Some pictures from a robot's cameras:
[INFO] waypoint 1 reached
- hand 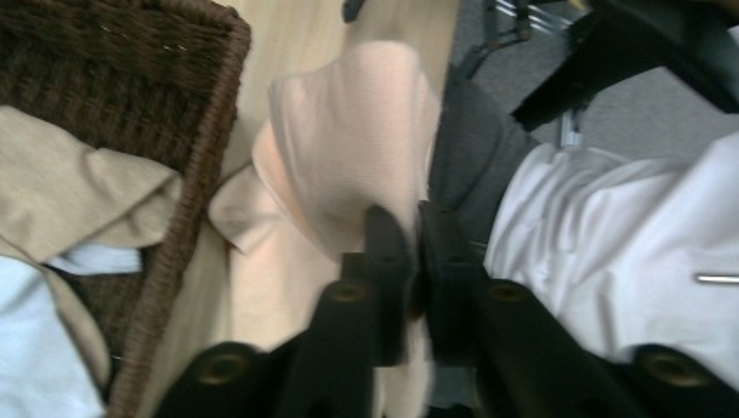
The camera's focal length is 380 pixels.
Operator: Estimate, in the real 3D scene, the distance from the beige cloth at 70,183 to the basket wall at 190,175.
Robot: Approximately 10.9 cm
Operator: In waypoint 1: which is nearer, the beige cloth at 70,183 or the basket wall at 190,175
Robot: The basket wall
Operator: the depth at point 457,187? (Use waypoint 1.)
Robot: Approximately 44.3 cm
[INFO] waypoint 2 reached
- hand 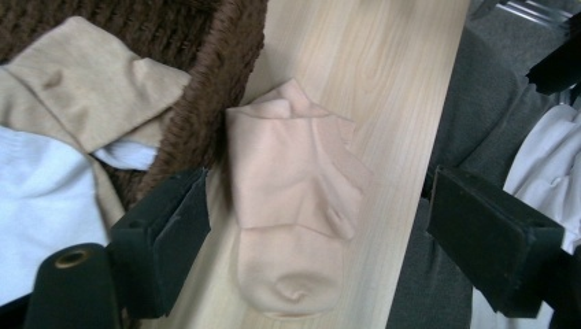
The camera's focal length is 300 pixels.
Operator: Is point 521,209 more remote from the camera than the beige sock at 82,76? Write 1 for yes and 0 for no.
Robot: 0
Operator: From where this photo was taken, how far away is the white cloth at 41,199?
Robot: Approximately 19.1 cm
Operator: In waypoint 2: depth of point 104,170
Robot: Approximately 20.7 cm
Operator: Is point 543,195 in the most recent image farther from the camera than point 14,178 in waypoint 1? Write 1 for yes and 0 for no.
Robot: 1
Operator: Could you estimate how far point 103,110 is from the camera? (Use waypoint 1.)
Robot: Approximately 25.2 cm
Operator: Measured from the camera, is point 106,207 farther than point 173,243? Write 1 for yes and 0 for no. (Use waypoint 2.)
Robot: 1
